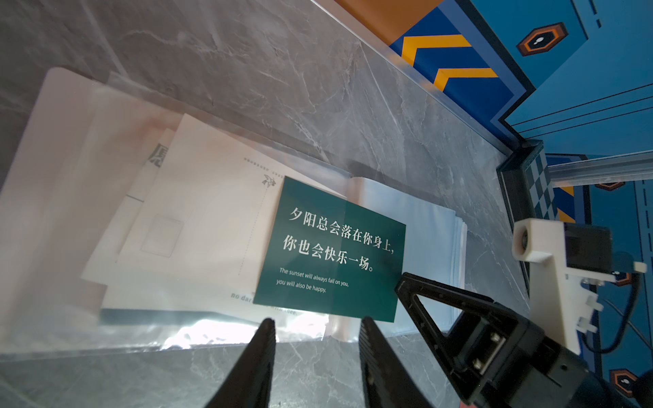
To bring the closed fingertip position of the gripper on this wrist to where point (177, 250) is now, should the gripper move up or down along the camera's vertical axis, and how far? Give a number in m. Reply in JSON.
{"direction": "up", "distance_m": 0.021}

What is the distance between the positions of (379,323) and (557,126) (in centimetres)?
52.5

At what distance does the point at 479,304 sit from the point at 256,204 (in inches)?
6.83

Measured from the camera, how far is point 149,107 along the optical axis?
0.510 ft

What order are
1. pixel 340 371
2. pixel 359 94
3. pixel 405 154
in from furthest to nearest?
pixel 405 154
pixel 359 94
pixel 340 371

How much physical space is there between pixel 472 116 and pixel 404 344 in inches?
16.41

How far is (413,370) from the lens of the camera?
27.7 centimetres

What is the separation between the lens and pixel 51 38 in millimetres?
133

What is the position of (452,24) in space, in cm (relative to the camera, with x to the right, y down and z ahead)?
(16.8, -20.8, 28.8)

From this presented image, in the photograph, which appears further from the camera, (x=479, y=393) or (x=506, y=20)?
(x=506, y=20)

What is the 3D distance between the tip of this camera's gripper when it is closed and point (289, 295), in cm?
8.7

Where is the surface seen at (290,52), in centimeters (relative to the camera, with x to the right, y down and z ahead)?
(-2.7, -13.3, 21.9)

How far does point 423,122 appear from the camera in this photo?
1.076 feet

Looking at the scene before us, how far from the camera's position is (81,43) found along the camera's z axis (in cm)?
14.0

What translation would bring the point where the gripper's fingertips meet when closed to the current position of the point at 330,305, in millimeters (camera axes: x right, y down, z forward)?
(9, 34, 100)

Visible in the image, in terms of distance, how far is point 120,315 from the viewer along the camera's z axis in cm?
13.2

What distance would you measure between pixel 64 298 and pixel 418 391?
180 mm

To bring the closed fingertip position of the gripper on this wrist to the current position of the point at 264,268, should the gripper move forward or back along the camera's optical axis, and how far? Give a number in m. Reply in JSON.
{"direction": "forward", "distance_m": 0.073}

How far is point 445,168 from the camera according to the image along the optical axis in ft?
1.145

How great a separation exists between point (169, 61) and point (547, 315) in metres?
0.319

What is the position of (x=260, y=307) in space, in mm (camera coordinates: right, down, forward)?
(-43, 72, 166)

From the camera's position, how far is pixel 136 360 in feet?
0.469

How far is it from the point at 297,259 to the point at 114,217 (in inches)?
4.61

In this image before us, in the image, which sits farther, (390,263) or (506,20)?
(506,20)

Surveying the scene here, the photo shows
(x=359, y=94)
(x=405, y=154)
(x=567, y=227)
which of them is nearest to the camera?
(x=567, y=227)

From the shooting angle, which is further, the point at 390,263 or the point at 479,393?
the point at 390,263

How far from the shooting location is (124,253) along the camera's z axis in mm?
129
